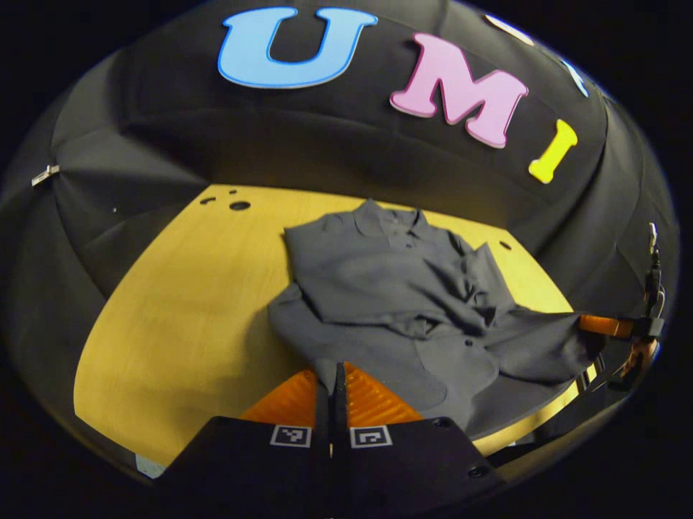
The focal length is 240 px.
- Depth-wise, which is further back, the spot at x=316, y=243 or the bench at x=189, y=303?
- The spot at x=316, y=243
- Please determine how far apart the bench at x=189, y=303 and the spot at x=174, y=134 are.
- 51.3 cm
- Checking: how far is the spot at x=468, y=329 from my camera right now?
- 30.3 cm
